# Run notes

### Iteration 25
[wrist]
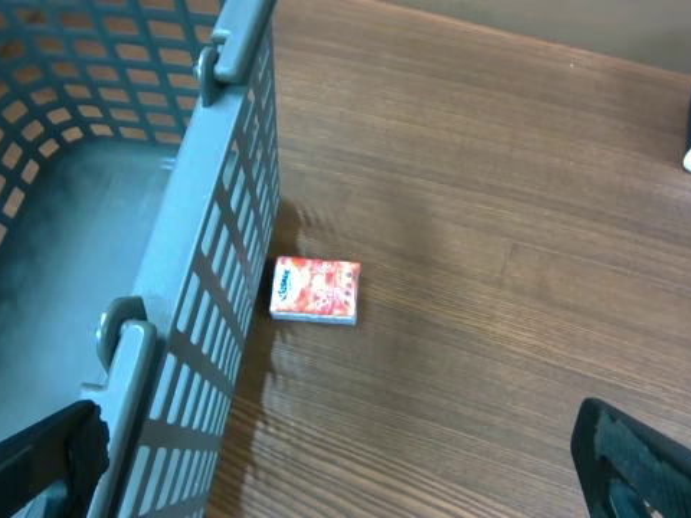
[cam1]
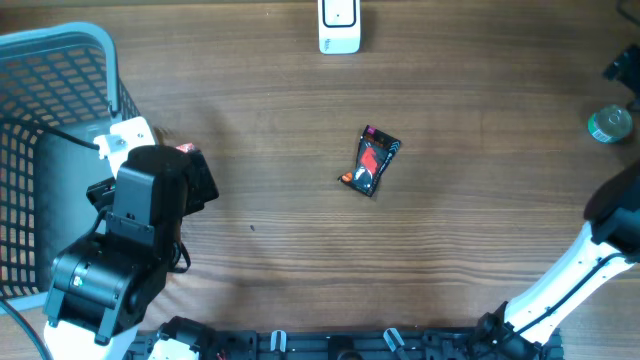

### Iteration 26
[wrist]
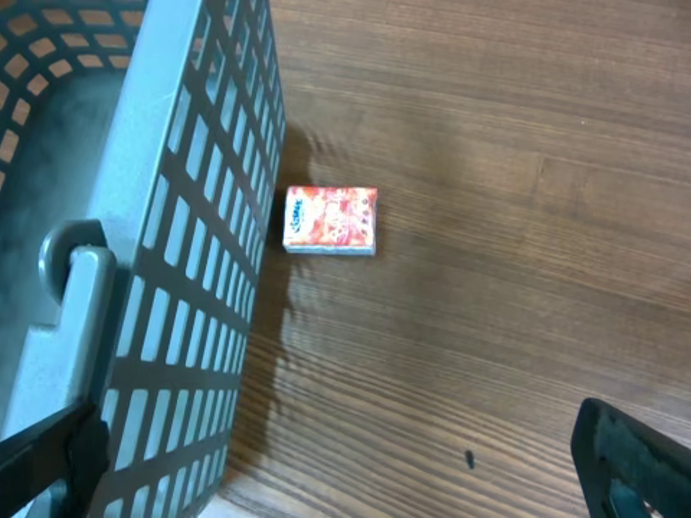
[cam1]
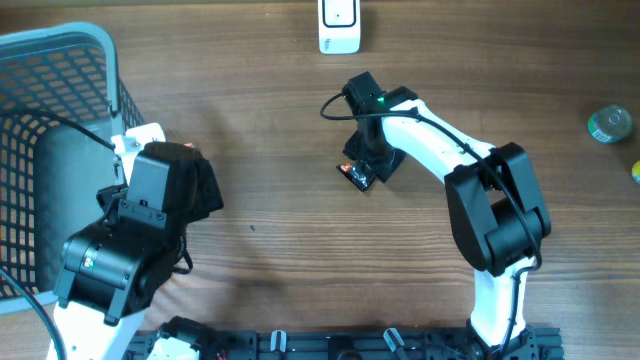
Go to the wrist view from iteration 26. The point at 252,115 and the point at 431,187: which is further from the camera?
The point at 431,187
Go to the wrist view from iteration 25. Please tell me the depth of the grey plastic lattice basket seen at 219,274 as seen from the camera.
244 mm
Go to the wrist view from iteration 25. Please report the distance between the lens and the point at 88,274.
406 mm
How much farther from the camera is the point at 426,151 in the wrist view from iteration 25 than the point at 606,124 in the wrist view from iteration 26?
83 mm
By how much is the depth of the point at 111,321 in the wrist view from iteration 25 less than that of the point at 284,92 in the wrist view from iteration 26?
321 mm
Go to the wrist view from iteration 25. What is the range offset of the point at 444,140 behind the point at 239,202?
238 mm
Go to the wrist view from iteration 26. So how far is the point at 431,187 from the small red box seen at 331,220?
97 mm
